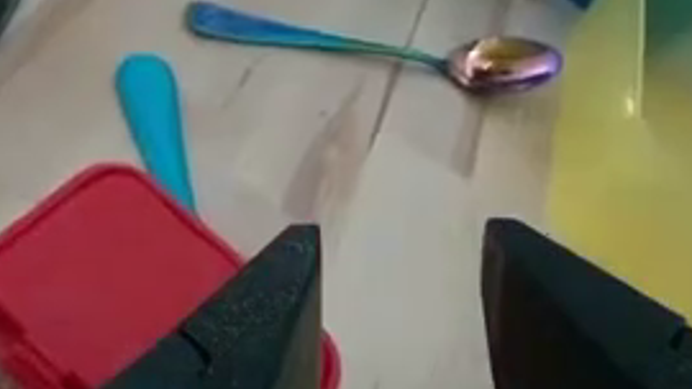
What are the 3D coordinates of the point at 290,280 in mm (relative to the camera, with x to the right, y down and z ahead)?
(-6, 9, 88)

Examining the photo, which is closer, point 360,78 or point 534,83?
point 360,78

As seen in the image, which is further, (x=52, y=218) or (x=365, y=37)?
(x=365, y=37)

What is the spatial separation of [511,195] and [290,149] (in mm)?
100

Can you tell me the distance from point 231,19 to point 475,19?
0.468ft

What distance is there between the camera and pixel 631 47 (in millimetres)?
335

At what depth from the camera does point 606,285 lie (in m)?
0.086

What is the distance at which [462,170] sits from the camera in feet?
1.125

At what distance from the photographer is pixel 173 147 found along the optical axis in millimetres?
274

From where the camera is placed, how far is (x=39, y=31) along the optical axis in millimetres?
279

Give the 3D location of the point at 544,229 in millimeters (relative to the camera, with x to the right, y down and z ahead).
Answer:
(81, 13, 345)

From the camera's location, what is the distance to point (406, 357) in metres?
0.277

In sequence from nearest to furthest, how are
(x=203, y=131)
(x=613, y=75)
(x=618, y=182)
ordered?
(x=203, y=131) → (x=618, y=182) → (x=613, y=75)

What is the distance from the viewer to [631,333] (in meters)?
0.075

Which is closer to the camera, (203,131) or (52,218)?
(52,218)

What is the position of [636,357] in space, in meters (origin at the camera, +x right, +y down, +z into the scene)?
(0.024, 0.013, 0.070)

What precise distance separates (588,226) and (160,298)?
21.9 cm

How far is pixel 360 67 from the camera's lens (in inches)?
13.71

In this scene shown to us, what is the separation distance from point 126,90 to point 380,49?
0.398ft

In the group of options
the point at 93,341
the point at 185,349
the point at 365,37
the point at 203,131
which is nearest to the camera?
the point at 185,349

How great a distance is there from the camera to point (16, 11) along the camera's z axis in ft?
0.916

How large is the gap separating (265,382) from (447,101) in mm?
306

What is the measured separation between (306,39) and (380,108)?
0.137 ft
